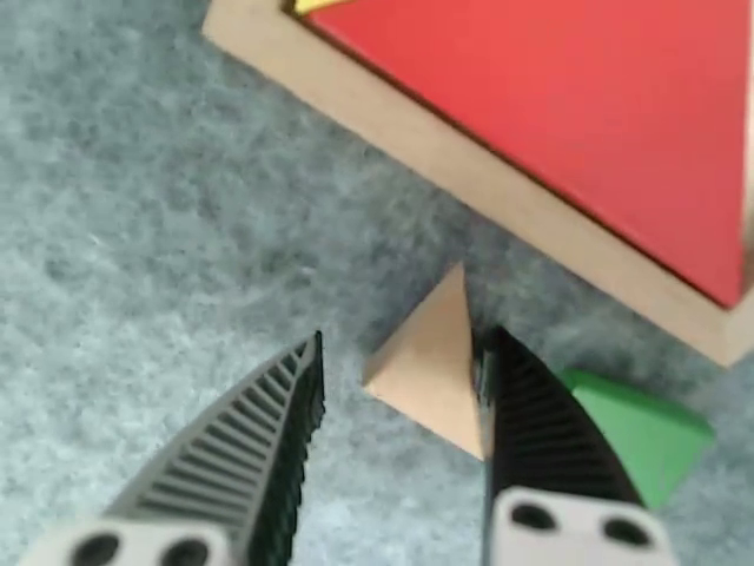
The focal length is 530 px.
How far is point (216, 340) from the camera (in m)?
0.131
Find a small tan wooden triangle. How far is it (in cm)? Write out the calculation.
Pixel: (420, 372)
Edges: (366, 371), (472, 361)
Span in the image = √((472 - 366)² + (371 - 361)²) = 106 px
True span ≈ 2.5 cm
Depth = focal length · true span / span in the image = 530 · 2.5 / 106 = 12.5 cm
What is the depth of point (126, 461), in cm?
14.9
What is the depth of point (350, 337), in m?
0.132
